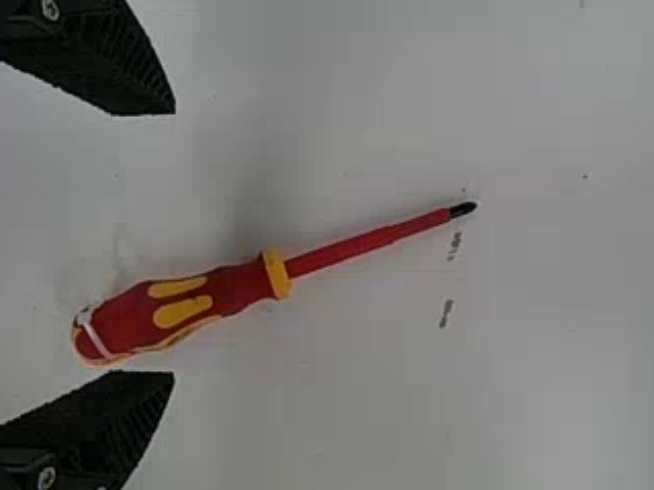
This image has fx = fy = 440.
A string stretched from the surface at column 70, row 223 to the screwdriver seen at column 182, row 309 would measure 2.9 inches.
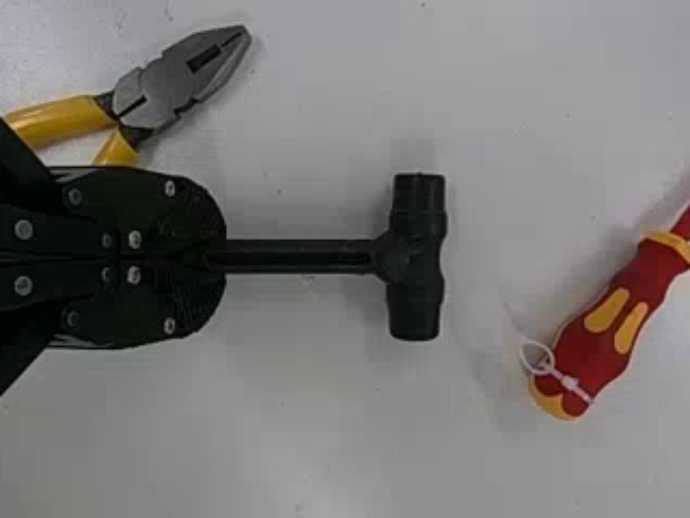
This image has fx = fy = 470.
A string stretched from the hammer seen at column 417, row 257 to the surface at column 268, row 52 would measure 4.1 inches.
